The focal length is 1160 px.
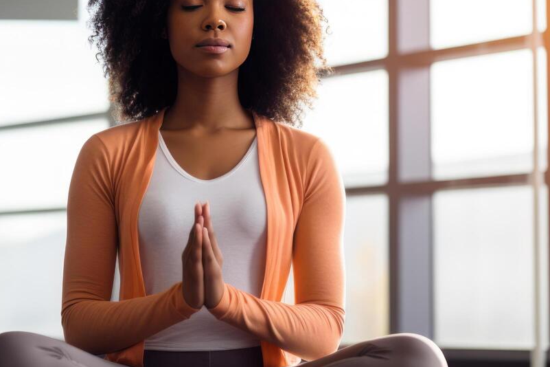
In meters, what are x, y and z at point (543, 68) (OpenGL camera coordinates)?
(1.14, 0.49, -4.98)

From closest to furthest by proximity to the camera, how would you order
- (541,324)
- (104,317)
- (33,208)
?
1. (104,317)
2. (541,324)
3. (33,208)

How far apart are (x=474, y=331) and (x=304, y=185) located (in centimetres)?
309

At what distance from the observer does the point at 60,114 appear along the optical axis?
6840 mm

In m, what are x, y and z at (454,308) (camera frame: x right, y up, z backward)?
(0.80, -0.56, -5.25)

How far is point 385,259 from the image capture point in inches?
213

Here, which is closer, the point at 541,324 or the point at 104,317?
the point at 104,317

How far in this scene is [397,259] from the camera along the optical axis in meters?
5.33

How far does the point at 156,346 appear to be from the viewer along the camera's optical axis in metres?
2.20

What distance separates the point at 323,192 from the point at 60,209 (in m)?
4.87

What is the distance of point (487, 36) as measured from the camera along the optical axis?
5.12 meters

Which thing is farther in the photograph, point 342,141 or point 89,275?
point 342,141

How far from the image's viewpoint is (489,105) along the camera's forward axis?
5.09 meters

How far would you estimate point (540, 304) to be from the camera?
16.0 ft

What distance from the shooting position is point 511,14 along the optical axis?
199 inches

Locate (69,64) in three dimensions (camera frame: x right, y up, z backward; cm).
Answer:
(-122, 70, -680)

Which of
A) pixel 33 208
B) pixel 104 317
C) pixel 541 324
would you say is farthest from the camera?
pixel 33 208

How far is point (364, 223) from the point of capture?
18.0 feet

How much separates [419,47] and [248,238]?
129 inches

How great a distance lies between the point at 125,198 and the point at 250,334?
1.16ft

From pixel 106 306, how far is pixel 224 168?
359 mm

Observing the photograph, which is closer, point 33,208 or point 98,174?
point 98,174

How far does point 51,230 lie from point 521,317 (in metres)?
3.11
